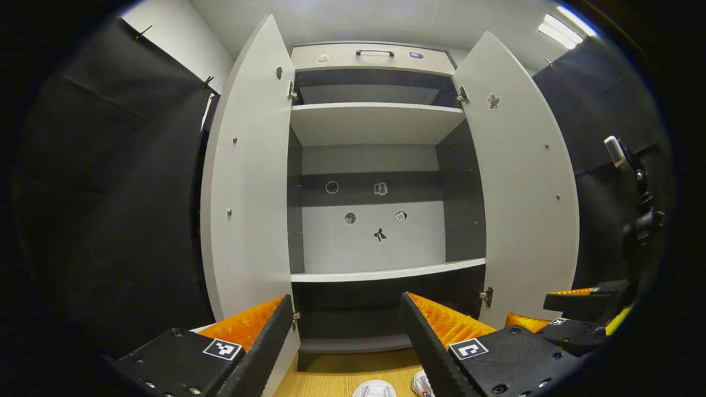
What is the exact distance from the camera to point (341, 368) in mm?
410

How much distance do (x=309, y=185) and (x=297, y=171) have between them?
91mm

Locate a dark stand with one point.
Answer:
[641, 221]

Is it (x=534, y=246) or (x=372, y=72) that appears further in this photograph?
(x=372, y=72)

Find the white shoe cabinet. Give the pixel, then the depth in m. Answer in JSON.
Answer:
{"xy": [371, 122], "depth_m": 0.613}

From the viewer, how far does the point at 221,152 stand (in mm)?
211

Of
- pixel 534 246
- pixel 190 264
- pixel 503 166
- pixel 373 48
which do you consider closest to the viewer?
pixel 534 246

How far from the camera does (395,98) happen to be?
727mm

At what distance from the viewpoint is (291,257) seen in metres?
0.493

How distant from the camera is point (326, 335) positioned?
0.441 meters

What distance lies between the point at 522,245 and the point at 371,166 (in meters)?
0.563

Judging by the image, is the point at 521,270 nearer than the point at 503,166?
Yes

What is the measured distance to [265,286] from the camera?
30.2 centimetres

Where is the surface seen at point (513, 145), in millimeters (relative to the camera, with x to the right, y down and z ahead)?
(333, -128, 346)

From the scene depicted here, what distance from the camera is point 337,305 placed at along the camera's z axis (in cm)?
62.7

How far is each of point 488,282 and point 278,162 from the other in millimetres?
580

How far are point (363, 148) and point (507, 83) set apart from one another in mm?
545

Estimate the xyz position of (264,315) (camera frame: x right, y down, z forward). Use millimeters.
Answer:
(-56, 84, 111)

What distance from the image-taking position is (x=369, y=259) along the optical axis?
2.395 feet
